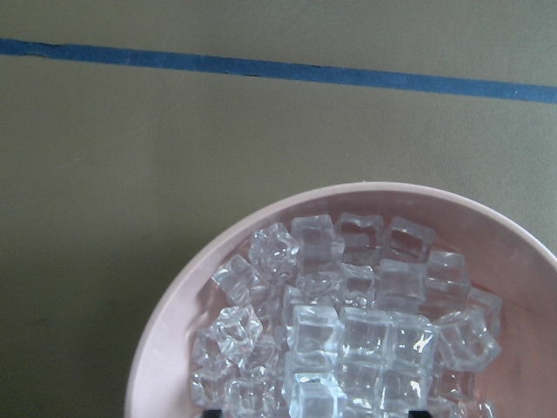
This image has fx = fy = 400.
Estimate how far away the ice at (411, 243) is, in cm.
20.9
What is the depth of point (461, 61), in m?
0.250
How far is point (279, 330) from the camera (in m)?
0.209
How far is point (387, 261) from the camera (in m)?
0.209
